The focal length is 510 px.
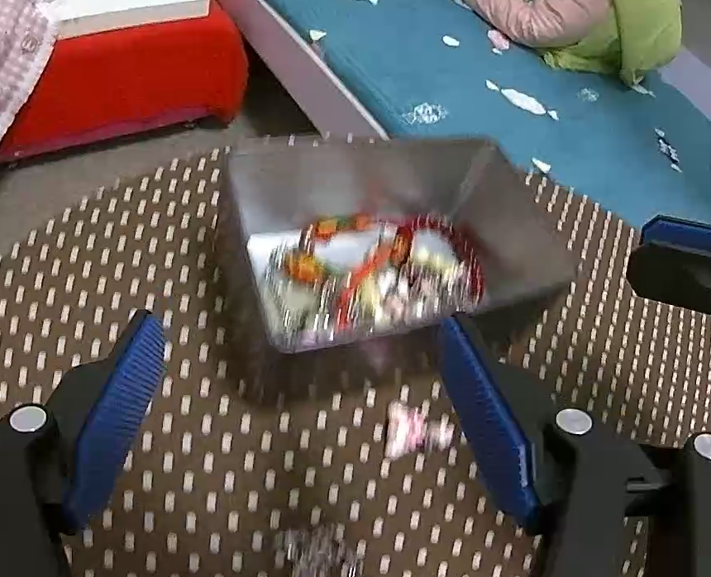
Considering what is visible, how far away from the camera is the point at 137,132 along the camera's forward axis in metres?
1.221

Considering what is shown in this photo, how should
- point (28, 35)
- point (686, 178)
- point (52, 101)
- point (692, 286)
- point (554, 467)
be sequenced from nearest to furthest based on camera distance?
point (554, 467) → point (692, 286) → point (28, 35) → point (52, 101) → point (686, 178)

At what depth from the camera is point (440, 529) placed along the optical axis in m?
0.203

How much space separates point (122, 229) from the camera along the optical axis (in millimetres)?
243

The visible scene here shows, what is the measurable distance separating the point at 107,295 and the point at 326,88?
2.667 feet

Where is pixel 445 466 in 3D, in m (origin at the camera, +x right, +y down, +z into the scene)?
(0.042, 0.082, 0.221)

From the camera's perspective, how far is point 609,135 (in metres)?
1.012

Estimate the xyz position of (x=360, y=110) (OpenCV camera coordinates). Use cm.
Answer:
(1.1, -31.8, 87.4)

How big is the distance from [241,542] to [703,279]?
0.185 metres

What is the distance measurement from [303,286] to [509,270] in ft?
0.351

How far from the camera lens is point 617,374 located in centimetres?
27.5

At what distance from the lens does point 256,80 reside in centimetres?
145.5

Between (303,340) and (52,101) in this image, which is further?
(52,101)

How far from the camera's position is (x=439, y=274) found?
272 mm

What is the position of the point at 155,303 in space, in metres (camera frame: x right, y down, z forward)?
(-0.094, 0.009, 0.227)

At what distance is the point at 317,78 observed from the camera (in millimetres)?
951

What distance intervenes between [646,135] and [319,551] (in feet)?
4.054

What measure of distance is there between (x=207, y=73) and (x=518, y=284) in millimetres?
1103

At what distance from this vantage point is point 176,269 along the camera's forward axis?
0.790 ft

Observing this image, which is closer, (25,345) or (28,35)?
(25,345)

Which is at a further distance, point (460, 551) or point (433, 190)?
point (433, 190)

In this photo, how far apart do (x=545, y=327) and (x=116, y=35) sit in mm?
1048

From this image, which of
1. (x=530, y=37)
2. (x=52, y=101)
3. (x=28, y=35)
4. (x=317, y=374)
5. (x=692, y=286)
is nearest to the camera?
(x=692, y=286)
